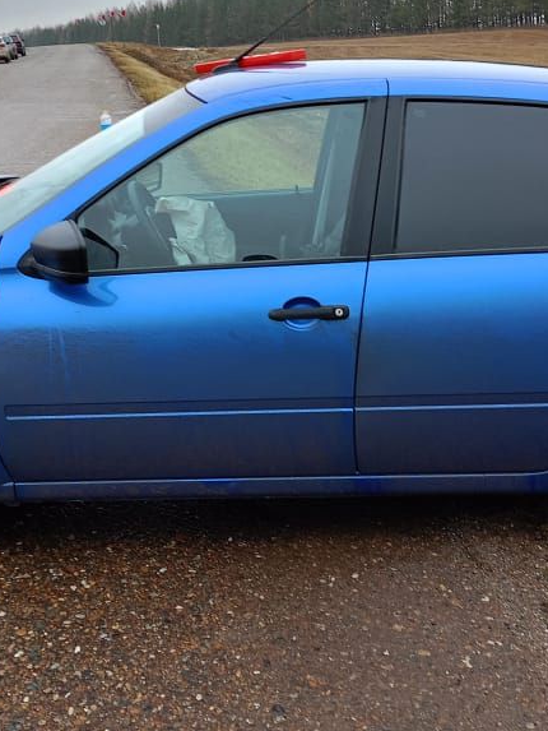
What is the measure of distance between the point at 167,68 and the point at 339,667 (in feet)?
104

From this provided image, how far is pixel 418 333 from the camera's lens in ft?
11.3

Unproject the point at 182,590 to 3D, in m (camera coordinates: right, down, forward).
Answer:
(-0.31, 0.77, 3.58)

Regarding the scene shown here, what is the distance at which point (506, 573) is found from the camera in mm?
3729

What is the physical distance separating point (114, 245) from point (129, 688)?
146 centimetres

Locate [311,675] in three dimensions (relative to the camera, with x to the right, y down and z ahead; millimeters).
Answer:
(115, 932, 3139)

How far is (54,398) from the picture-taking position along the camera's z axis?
3484 millimetres

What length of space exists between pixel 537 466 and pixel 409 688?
101 centimetres

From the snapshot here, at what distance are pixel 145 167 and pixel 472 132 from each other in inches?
45.8

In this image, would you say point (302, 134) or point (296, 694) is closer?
point (296, 694)

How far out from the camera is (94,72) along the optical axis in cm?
3706

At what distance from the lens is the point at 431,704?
3015 mm

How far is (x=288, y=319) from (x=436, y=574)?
1.09 metres

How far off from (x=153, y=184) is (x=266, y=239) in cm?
46

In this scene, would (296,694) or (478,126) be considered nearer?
(296,694)

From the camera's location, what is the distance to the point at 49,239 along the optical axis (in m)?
3.35

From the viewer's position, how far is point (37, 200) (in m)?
3.72

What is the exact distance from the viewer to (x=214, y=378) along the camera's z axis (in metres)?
3.47

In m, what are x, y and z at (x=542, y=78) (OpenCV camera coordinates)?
(1.02, -1.09, 3.82)

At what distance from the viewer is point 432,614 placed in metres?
3.46
